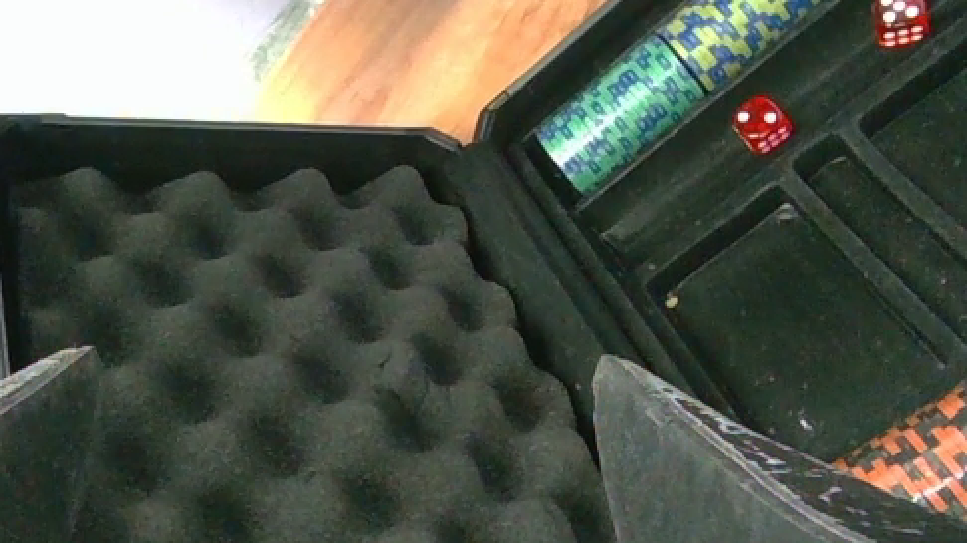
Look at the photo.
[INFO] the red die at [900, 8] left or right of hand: right
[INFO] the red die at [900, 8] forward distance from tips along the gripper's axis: 8.4 in
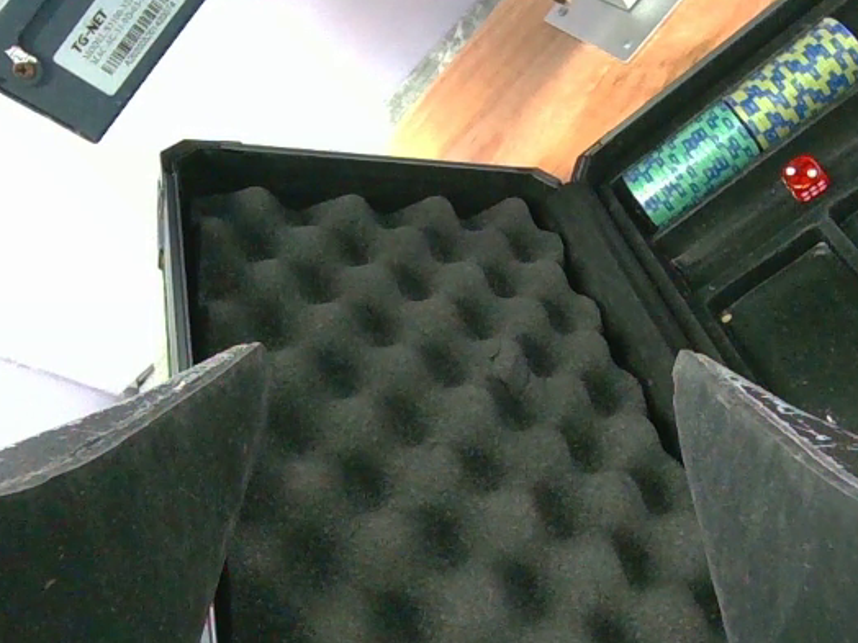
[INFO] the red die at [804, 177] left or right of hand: right
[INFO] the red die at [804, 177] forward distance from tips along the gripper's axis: 7.6 in
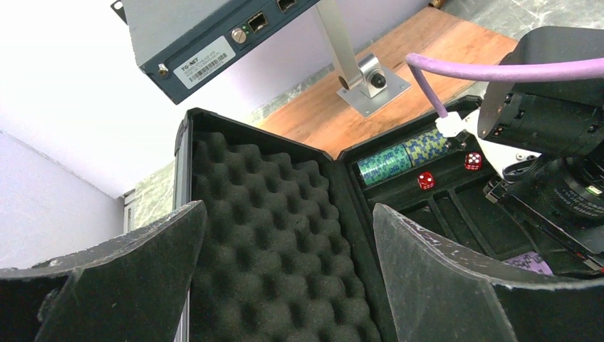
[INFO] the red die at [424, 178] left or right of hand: right
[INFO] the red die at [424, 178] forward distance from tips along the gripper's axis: 7.0 in
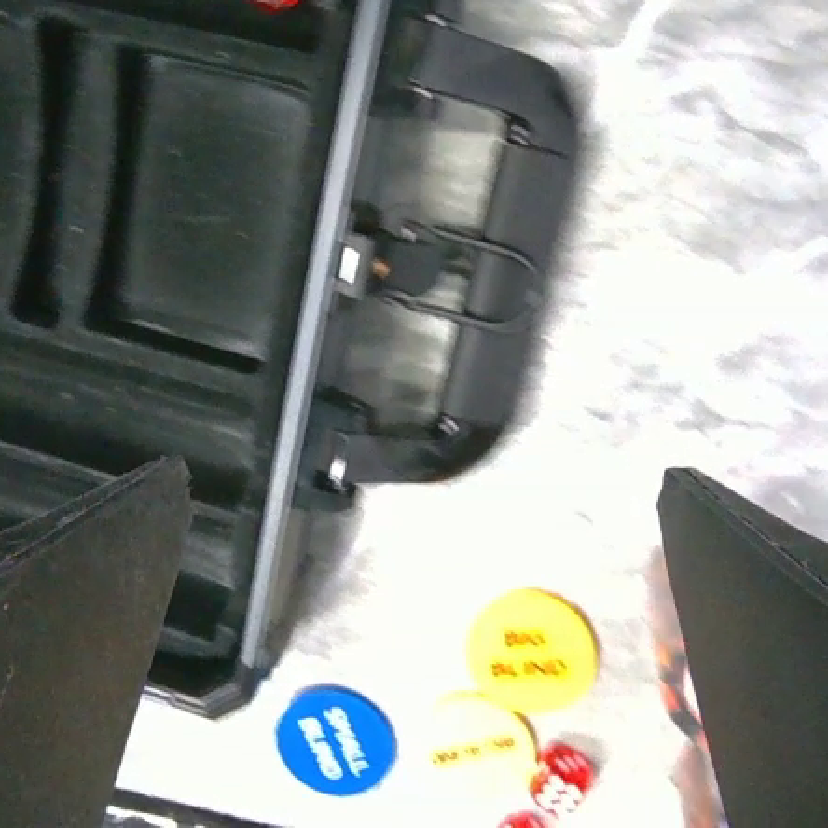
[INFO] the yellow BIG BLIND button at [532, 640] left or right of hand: right
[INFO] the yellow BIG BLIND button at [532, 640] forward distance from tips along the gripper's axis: 1.4 in
